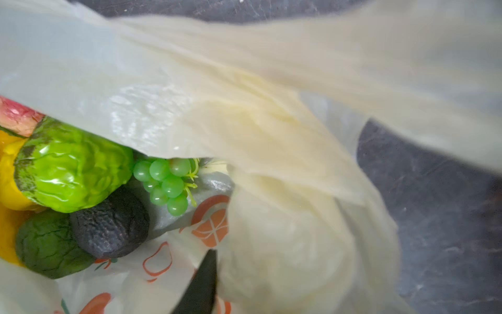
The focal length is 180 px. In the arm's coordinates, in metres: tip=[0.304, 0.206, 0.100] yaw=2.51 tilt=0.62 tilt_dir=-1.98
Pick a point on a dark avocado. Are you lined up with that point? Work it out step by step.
Dark avocado: at (110, 226)
Going straight down, the gripper lands at: (251, 221)
Offset right in the picture ≈ -0.119 m
Offset up in the picture ≈ 0.002 m
Picture right, in the arm's axes = (cos(yaw), sin(yaw)) = (cos(2.51), sin(2.51)) = (-0.807, 0.590)
Picture up, in the arm's axes = (-sin(yaw), cos(yaw)) = (-0.590, -0.807)
Move = offset right × picture right + offset up × picture up = -0.119 × (-0.807, 0.590) + 0.002 × (-0.590, -0.807) = (0.095, -0.072) m
Target = tip + move = (0.304, 0.206) + (0.095, -0.072) = (0.399, 0.134) m
Length of the move = √(0.095² + (-0.072)²) = 0.119 m
Lined up (within 0.02 m)? 0.119 ≥ 0.02, so no
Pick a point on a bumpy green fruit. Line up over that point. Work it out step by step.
Bumpy green fruit: at (72, 166)
Going straight down, the gripper lands at: (251, 221)
Offset right in the picture ≈ -0.114 m
Offset up in the picture ≈ 0.048 m
Picture right, in the arm's axes = (cos(yaw), sin(yaw)) = (cos(2.51), sin(2.51)) = (-0.807, 0.590)
Picture up, in the arm's axes = (-sin(yaw), cos(yaw)) = (-0.590, -0.807)
Move = offset right × picture right + offset up × picture up = -0.114 × (-0.807, 0.590) + 0.048 × (-0.590, -0.807) = (0.064, -0.106) m
Target = tip + move = (0.304, 0.206) + (0.064, -0.106) = (0.368, 0.100) m
Length of the move = √(0.064² + (-0.106)²) = 0.124 m
Lined up before moving (within 0.02 m)? 0.124 ≥ 0.02, so no
